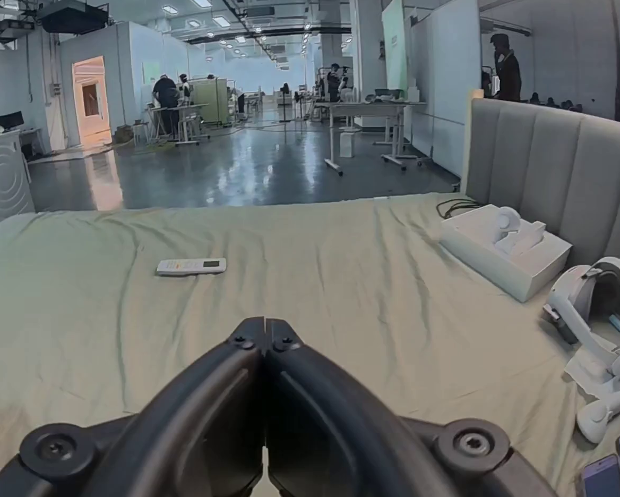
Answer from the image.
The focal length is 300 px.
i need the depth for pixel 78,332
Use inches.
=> Looks like 17.3 inches.
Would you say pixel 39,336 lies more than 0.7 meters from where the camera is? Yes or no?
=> No.
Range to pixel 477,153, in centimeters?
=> It's roughly 93.3 centimeters from the lens.
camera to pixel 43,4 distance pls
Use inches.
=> It's roughly 127.1 inches from the lens.
